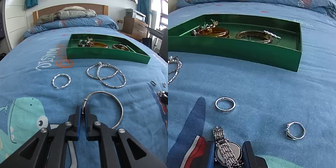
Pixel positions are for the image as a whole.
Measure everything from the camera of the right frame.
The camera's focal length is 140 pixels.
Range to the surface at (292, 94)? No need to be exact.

17 cm

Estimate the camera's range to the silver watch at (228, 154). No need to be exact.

10 cm

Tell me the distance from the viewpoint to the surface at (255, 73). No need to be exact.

20 cm

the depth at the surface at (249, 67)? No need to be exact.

22 cm

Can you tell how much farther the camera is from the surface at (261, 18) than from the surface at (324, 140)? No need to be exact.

27 cm

